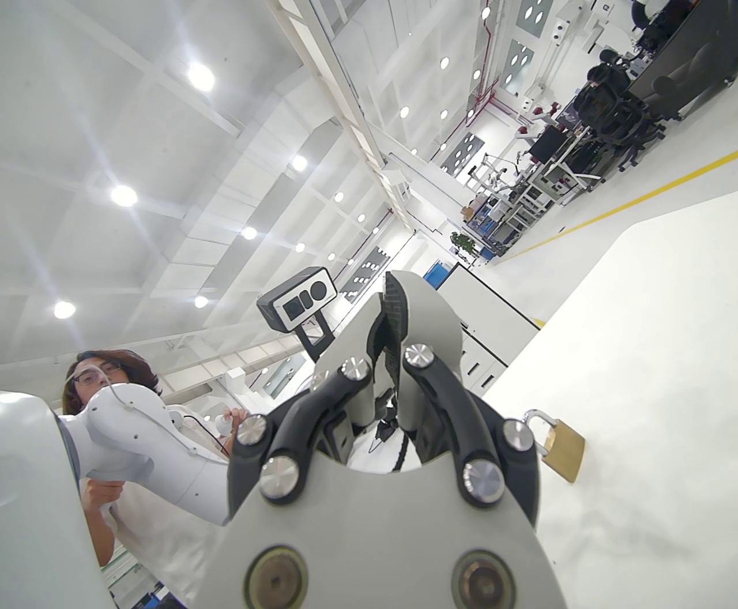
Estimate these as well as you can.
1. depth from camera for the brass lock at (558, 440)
The camera sees the brass lock at (558, 440) at a depth of 0.25 m.
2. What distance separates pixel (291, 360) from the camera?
The range from the camera to pixel (291, 360) is 6.16 m.
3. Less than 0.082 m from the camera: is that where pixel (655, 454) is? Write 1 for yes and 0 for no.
0
